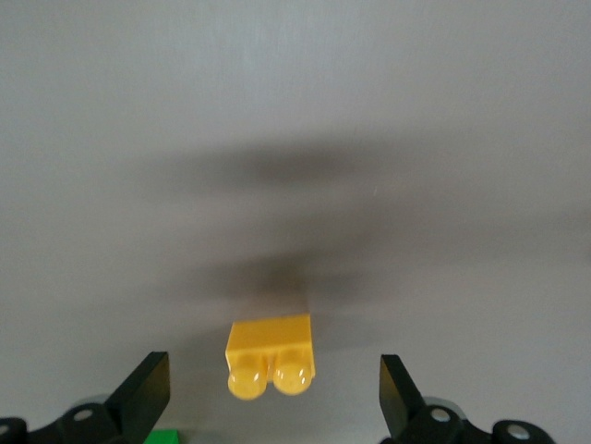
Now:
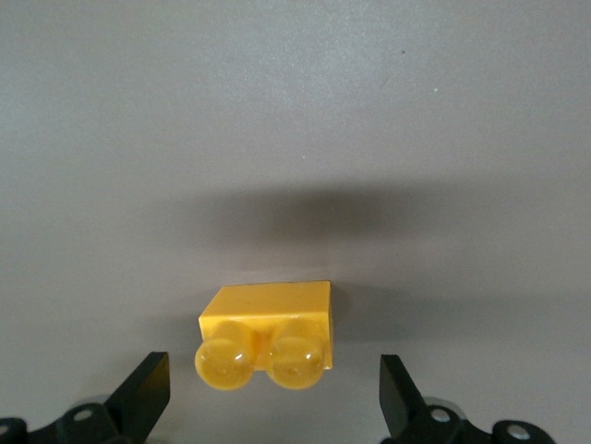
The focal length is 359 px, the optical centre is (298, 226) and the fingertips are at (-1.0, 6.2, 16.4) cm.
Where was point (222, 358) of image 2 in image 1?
[246, 379]
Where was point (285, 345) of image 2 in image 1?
[286, 367]
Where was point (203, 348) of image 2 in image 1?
[233, 374]
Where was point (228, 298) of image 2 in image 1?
[241, 333]
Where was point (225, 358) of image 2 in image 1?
[248, 379]
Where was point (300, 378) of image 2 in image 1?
[297, 386]
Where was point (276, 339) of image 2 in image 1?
[279, 363]
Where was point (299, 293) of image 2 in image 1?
[290, 327]
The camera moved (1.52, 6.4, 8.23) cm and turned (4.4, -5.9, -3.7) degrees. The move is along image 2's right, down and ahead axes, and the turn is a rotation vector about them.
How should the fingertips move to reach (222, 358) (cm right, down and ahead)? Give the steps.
Match in image 1: (246, 379)
Lens distortion: small
With the camera's turn undone = (246, 379) rotated by (-4.4, 5.9, 3.7) degrees = (271, 408)
Parallax in y = 408 - 358 = 50 px
Pixels from centre = 408 - 226 = 182 px
Depth = (focal length * move down - pixels from centre * move ahead) / parallax = (359 * 6.4 - 182 * 8.23) / 50 = (2297.6 - 1497.86) / 50 = 799.74 / 50 = 16.0 cm
Right of the camera = (x - centre x) * depth / focal length = (222 - 298) * 16.0 / 359 = -3.4 cm
Down from the camera = (y - centre y) * depth / focal length = (358 - 226) * 16.0 / 359 = 5.9 cm
Offset = (right, down, depth) - fingertips = (-3.4, 5.9, 16.0) - (-1.0, 6.2, 16.4) = (-2.4, -0.3, -0.4) cm
Between the fingers? maybe
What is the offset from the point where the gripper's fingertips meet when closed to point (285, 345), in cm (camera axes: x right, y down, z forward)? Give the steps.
Match in image 1: (286, 367)
Lens distortion: small
With the camera's turn undone = (286, 367) rotated by (-4.4, 5.9, 3.7) degrees = (313, 400)
Parallax in y = 400 - 345 = 55 px
Pixels from centre = 400 - 226 = 174 px
Depth = (focal length * move down - pixels from centre * move ahead) / parallax = (359 * 6.4 - 174 * 8.23) / 55 = (2297.6 - 1432.02) / 55 = 865.58 / 55 = 15.7 cm
Right of the camera = (x - centre x) * depth / focal length = (285 - 298) * 15.7 / 359 = -0.6 cm
Down from the camera = (y - centre y) * depth / focal length = (345 - 226) * 15.7 / 359 = 5.2 cm
Offset = (right, down, depth) - fingertips = (-0.6, 5.2, 15.7) - (-1.0, 6.2, 16.4) = (0.4, -1.0, -0.7) cm
Between the fingers? yes
